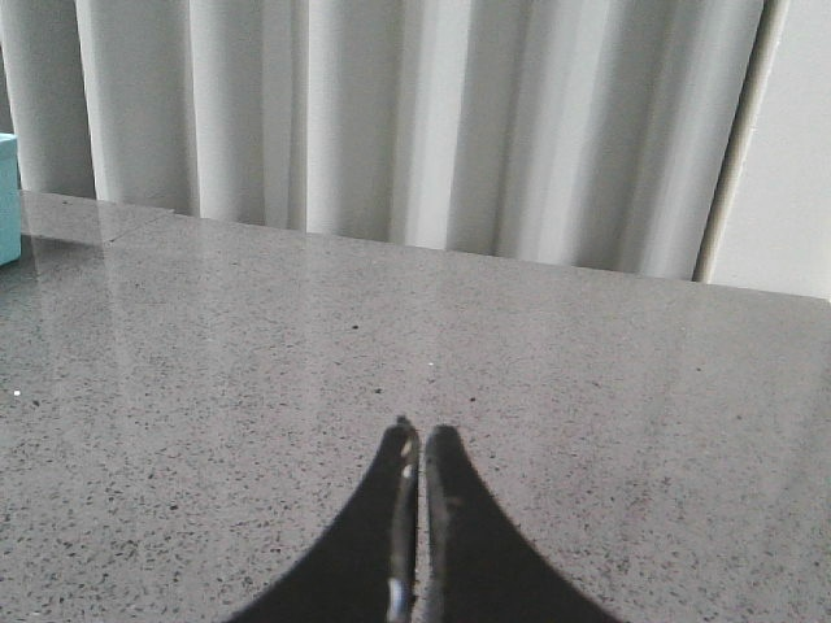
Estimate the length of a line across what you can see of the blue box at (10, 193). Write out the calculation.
Physical size ≈ 10.2 cm
Edges: (10, 135), (10, 261)
Size in the image = 261 - 135 = 126 px
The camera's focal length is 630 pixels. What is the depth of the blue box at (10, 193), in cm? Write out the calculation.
Distance = focal length * physical size / size in the image = 630 * 10.2 / 126 = 51.0 cm
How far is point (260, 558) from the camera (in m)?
0.270
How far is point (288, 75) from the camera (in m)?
0.658
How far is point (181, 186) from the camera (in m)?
0.733
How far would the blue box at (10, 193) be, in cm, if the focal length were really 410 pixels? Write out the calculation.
Distance = focal length * physical size / size in the image = 410 * 10.2 / 126 = 33.2 cm
